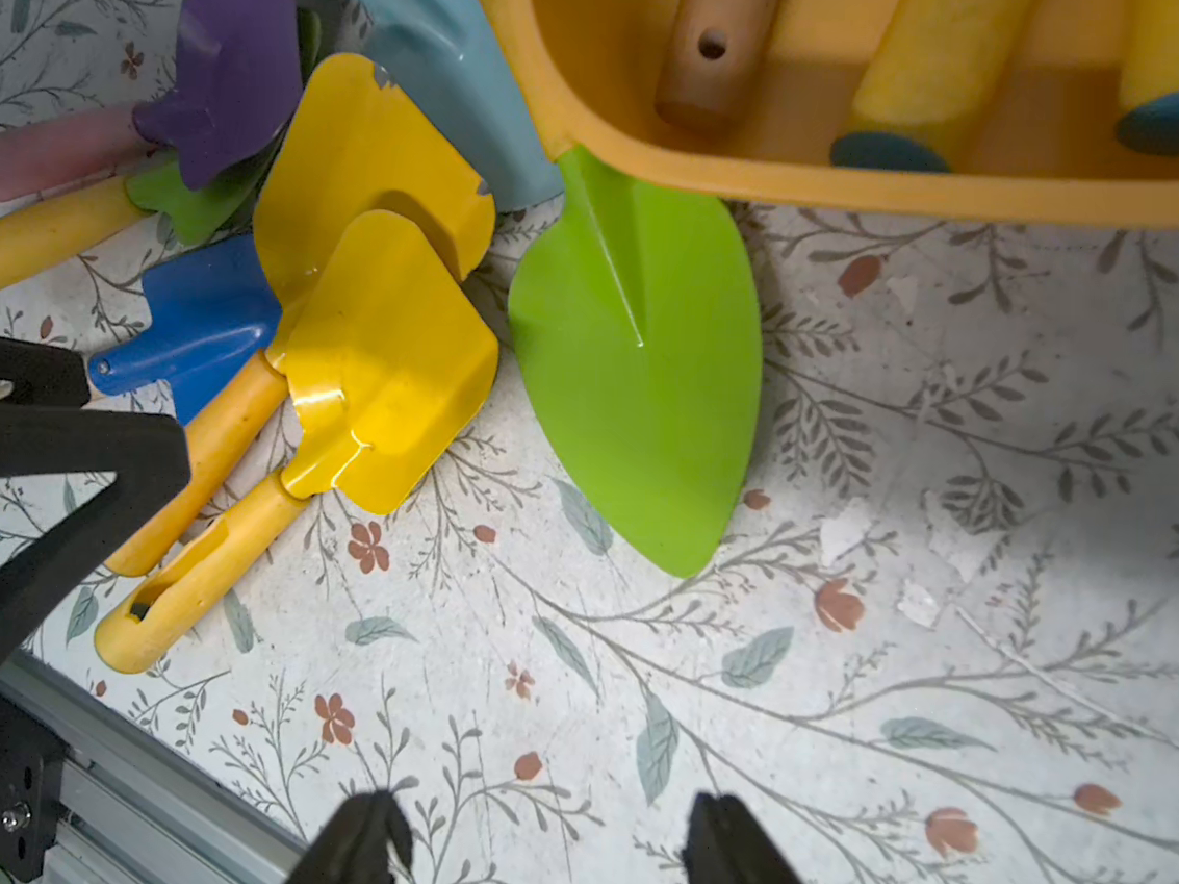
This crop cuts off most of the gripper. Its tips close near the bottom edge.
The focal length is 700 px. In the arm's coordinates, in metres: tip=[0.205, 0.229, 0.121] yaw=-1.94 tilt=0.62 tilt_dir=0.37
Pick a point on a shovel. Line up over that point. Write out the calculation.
Shovel: pixel (387, 343)
Where the gripper would land: (726, 617)
Error right in the image: about -0.107 m
Error up in the image: about 0.074 m
Image right, in the arm's axes = (cos(yaw), sin(yaw)) = (cos(-1.94), sin(-1.94)) = (-0.361, -0.933)
Image up, in the arm's axes = (-sin(yaw), cos(yaw)) = (0.933, -0.361)
Move = error right * image right + error up * image up = -0.107 * (-0.361, -0.933) + 0.074 * (0.933, -0.361) = (0.108, 0.073) m
New position = tip + move = (0.205, 0.229) + (0.108, 0.073) = (0.313, 0.302) m
Length of the move = sqrt(0.108^2 + 0.073^2) = 0.130 m
Lined up before the move (within 0.02 m)? 0.130 >= 0.02, so no
